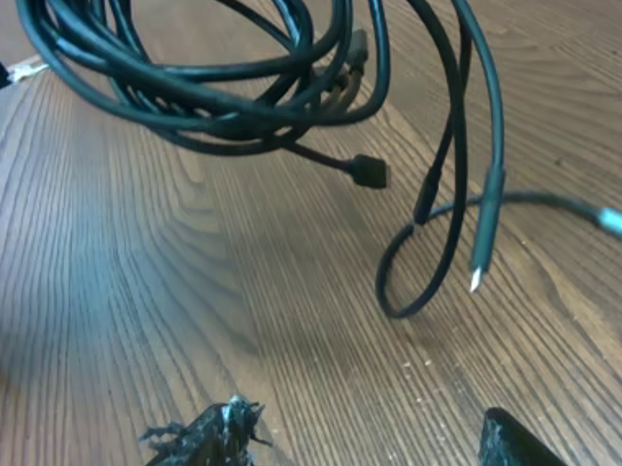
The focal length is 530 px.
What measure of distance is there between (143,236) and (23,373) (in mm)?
122

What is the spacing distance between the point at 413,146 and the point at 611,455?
0.238 m

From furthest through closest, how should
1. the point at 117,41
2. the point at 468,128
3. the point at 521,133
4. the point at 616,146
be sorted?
1. the point at 468,128
2. the point at 521,133
3. the point at 616,146
4. the point at 117,41

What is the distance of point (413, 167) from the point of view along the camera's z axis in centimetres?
36.2

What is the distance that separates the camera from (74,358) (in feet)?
1.185

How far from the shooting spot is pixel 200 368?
0.315m

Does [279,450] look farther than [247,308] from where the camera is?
No

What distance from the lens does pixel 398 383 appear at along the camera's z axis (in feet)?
0.854

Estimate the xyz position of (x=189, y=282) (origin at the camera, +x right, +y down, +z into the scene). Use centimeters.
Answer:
(-8.1, 3.3, 36.9)

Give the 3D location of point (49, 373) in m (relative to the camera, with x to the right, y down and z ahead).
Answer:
(-0.167, 0.091, 0.360)

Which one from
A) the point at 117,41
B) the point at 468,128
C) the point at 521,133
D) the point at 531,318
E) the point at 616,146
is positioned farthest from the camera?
the point at 468,128

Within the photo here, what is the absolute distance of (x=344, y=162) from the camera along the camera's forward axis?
0.375m

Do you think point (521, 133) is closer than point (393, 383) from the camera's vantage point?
No

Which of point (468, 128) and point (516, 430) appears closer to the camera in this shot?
point (516, 430)

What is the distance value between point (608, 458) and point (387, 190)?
8.18 inches

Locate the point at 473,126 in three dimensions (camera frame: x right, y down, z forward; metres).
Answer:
(0.116, -0.075, 0.367)

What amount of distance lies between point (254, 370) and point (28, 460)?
14.1 cm

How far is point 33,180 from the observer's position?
1.838 feet

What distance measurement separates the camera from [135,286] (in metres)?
0.389

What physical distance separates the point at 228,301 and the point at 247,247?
4.4 centimetres

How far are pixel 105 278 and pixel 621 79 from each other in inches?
15.49

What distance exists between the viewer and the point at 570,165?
0.310 metres

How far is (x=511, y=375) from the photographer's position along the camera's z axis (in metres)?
0.240
